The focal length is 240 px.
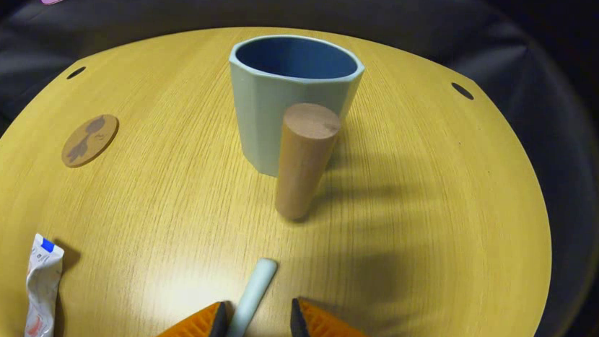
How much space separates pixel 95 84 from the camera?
10.78 inches

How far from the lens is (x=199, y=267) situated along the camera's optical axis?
0.445 ft

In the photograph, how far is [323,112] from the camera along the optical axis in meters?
0.09

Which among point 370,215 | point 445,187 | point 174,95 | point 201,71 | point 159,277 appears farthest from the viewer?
point 201,71

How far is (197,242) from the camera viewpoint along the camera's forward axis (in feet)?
0.48

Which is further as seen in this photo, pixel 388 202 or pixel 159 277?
pixel 388 202

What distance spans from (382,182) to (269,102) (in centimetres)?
13.0

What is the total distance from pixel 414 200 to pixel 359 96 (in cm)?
16.2

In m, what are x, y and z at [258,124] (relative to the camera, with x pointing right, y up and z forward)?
(-0.024, 0.031, 0.139)

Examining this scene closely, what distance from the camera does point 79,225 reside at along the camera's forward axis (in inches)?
5.29

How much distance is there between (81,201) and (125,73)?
28.0 centimetres

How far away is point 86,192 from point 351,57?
264mm

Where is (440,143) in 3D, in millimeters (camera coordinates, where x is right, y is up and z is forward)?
(180, 45, 254)

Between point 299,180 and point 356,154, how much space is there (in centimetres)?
11.8

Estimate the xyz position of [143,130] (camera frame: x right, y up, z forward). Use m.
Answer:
(-0.163, 0.056, 0.208)

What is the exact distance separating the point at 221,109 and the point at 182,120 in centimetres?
4.3

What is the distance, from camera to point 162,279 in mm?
125

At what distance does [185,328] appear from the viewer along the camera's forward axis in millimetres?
81

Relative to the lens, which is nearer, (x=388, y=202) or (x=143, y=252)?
(x=143, y=252)

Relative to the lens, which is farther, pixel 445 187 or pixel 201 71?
pixel 201 71

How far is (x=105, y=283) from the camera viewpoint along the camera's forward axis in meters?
0.11

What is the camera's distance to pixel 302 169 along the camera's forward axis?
10.4 cm

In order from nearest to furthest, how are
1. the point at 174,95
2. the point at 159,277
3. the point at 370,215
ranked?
the point at 159,277, the point at 370,215, the point at 174,95
